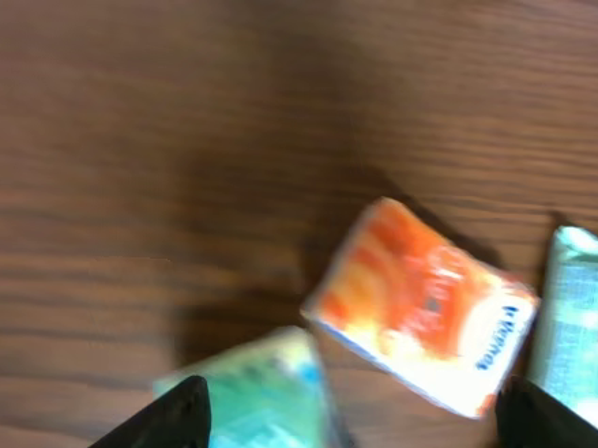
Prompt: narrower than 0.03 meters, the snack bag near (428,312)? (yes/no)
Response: no

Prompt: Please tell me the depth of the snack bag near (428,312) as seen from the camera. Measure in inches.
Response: around 6.5 inches

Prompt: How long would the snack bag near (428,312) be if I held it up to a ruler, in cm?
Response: around 7.9 centimeters

